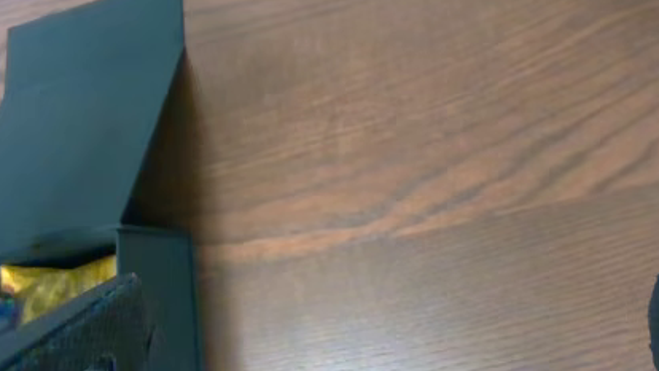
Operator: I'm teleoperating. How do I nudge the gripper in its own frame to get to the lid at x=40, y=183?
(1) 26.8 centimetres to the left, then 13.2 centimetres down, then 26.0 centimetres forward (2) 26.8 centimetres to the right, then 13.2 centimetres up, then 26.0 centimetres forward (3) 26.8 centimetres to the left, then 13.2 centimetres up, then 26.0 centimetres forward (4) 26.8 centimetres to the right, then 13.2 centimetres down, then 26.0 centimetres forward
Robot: 1
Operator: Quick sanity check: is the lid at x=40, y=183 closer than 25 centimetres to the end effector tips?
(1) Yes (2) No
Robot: 2
